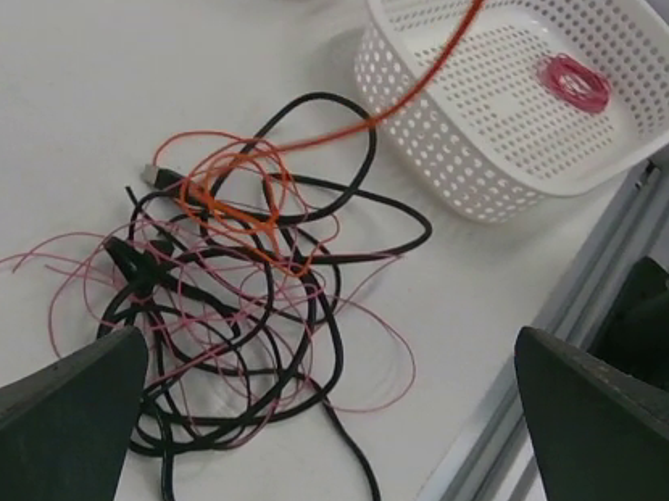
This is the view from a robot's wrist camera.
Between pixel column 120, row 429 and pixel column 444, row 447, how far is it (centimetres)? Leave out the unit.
31
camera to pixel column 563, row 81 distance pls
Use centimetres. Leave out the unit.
66
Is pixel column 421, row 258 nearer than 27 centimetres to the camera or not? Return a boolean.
false
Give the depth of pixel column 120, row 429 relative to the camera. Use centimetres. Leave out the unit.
13
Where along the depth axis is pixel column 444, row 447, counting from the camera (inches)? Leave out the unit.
16
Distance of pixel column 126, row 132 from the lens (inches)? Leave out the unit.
17
